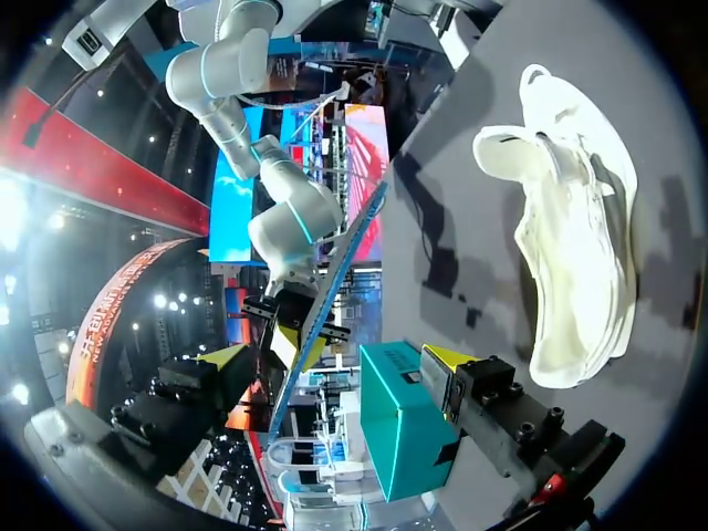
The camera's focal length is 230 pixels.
[request] From where this photo was taken, how far away is the spot at pixel (429, 357) in millimetres?
[reply] 88 mm
[request] Please tell me whether the spot at pixel (350, 73) or the spot at pixel (201, 313) is farther from the camera.
[reply] The spot at pixel (201, 313)
[request] Quick one: the spot at pixel (501, 191) or the spot at pixel (247, 453), which is farther out from the camera?
[reply] The spot at pixel (247, 453)
